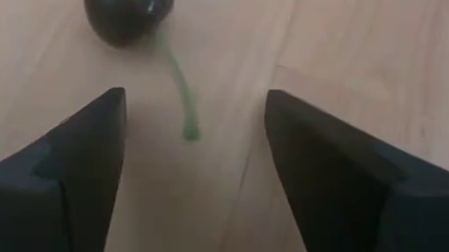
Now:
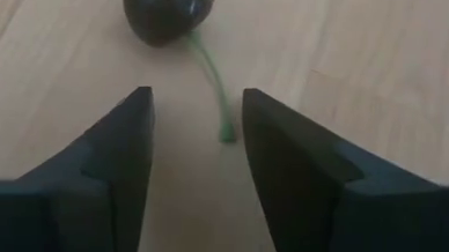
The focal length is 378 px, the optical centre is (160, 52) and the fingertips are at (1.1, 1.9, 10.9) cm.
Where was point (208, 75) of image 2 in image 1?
[173, 74]
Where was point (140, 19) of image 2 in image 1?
[101, 21]
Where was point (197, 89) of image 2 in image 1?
[163, 88]
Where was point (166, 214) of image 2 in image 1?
[132, 211]
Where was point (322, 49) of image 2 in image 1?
[287, 43]
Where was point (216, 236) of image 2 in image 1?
[181, 231]
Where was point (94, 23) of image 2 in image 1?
[62, 26]
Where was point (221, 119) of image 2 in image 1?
[185, 117]
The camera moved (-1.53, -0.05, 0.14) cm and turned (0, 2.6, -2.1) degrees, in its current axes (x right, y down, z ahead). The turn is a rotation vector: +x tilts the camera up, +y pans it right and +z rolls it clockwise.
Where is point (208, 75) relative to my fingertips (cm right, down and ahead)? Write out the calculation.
Same point in image 1: (173, 74)
Lens distortion: small
Without the rotation = (173, 74) rotated by (0, -2.6, 2.1) degrees = (155, 74)
Parallax in x = 155 - 208 = -53 px
Pixels from centre = 155 - 160 = -5 px
Depth = (focal length · move right - pixels from centre · move ahead) / parallax = (378 · (-1.53) - (-5) · 0.14) / (-53) = (-578.34 - (-0.7)) / (-53) = -577.64 / (-53) = 10.9 cm
Right of the camera = (x - centre x) · depth / focal length = (208 - 160) · 10.9 / 378 = 1.4 cm
Down from the camera = (y - centre y) · depth / focal length = (75 - 52) · 10.9 / 378 = 0.7 cm
From the fingertips = (right, down, depth) - fingertips = (1.4, 0.7, 10.9) - (1.1, 1.9, 10.9) = (0.3, -1.2, 0.0) cm
Between the fingers? maybe
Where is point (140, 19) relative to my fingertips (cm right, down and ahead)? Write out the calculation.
Same point in image 1: (101, 21)
Lens distortion: small
Without the rotation = (101, 21) rotated by (0, -2.6, 2.1) degrees = (84, 18)
Parallax in x = 84 - 140 = -56 px
Pixels from centre = 84 - 160 = -76 px
Depth = (focal length · move right - pixels from centre · move ahead) / parallax = (378 · (-1.53) - (-76) · 0.14) / (-56) = (-578.34 - (-10.64)) / (-56) = -567.7 / (-56) = 10.1 cm
Right of the camera = (x - centre x) · depth / focal length = (140 - 160) · 10.1 / 378 = -0.5 cm
Down from the camera = (y - centre y) · depth / focal length = (19 - 52) · 10.1 / 378 = -0.9 cm
From the fingertips = (right, down, depth) - fingertips = (-0.5, -0.9, 10.1) - (1.1, 1.9, 10.9) = (-1.6, -2.8, -0.8) cm
Between the fingers? no
